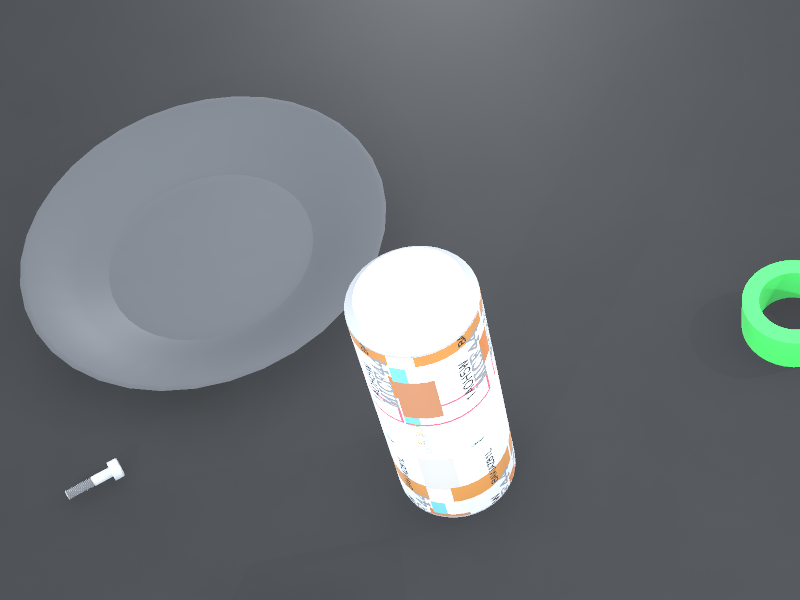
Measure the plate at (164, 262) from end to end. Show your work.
Physical size ≈ 19.1 cm
Endpoints: (34, 327), (371, 159)
Apparent size = √((371 − 34)² + (327 − 159)²) = 377 px
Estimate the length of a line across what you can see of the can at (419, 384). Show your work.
Physical size ≈ 5.1 cm
Endpoints: (372, 397), (495, 366)
Apparent size = √((495 − 372)² + (397 − 366)²) = 127 px
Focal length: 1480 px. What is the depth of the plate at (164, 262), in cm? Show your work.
Depth = focal length × physical size ÷ apparent size = 1480 × 19.1 ÷ 377 = 75.0 cm
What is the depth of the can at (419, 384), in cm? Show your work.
Depth = focal length × physical size ÷ apparent size = 1480 × 5.1 ÷ 127 = 59.4 cm
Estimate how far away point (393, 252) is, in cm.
57.9
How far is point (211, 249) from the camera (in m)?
0.77
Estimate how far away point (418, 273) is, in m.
0.57
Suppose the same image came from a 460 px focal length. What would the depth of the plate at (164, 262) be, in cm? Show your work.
Depth = focal length × physical size ÷ apparent size = 460 × 19.1 ÷ 377 = 23.3 cm
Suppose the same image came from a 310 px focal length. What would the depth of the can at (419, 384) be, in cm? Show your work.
Depth = focal length × physical size ÷ apparent size = 310 × 5.1 ÷ 127 = 12.4 cm
